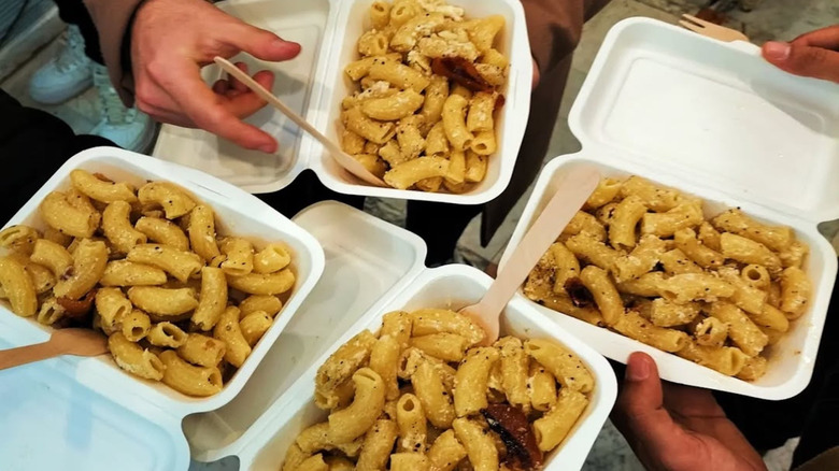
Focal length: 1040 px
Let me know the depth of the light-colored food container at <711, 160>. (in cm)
approx. 65.5 cm
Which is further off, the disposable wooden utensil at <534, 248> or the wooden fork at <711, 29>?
the wooden fork
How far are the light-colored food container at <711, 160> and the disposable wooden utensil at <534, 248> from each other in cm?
approx. 14.5 cm
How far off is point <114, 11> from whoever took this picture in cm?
approx. 61.7 cm
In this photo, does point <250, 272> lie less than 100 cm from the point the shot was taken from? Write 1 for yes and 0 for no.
1
